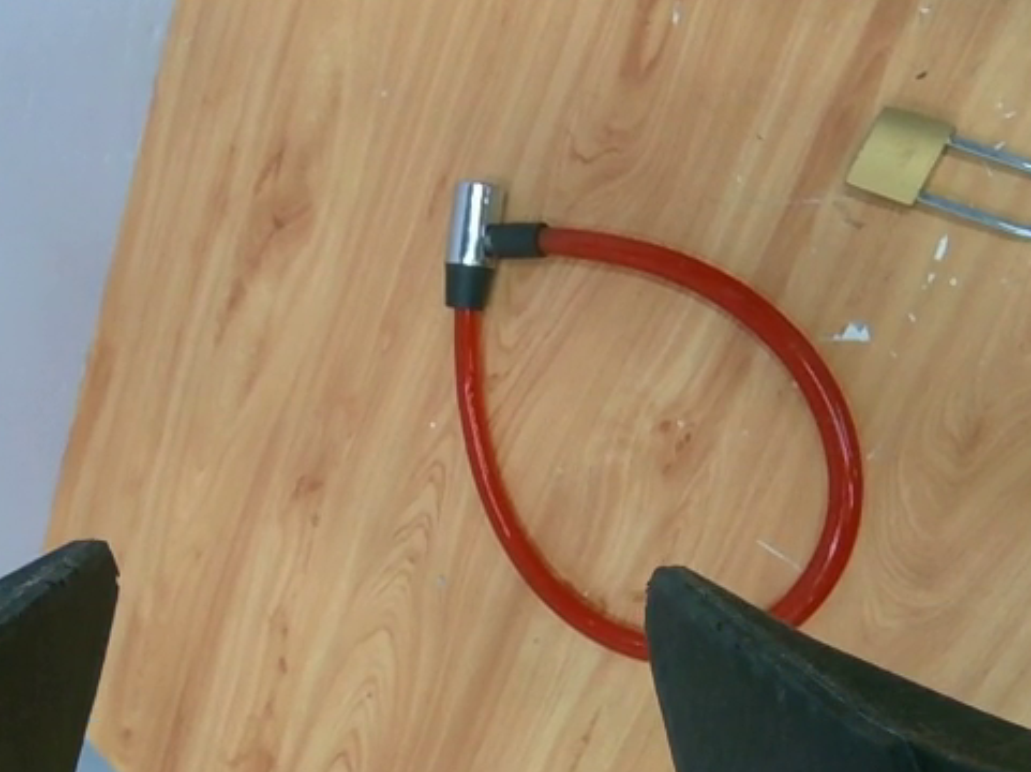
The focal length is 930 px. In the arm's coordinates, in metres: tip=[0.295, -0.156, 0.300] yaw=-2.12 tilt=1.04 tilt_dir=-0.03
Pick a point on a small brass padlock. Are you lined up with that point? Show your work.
Small brass padlock: pixel (909, 138)
Spot straight below the gripper: (845, 500)
Gap right in the image ≈ 0.020 m
Gap up in the image ≈ 0.133 m
Image right, in the arm's axes = (cos(yaw), sin(yaw)) = (cos(-2.12), sin(-2.12)) = (-0.522, -0.853)
Image up, in the arm's axes = (-sin(yaw), cos(yaw)) = (0.853, -0.522)
Move = gap right × image right + gap up × image up = 0.020 × (-0.522, -0.853) + 0.133 × (0.853, -0.522) = (0.103, -0.086) m
New position = tip + move = (0.295, -0.156) + (0.103, -0.086) = (0.398, -0.242) m
Length of the move = √(0.103² + (-0.086)²) = 0.134 m
Lined up (within 0.02 m)? 0.134 ≥ 0.02, so no
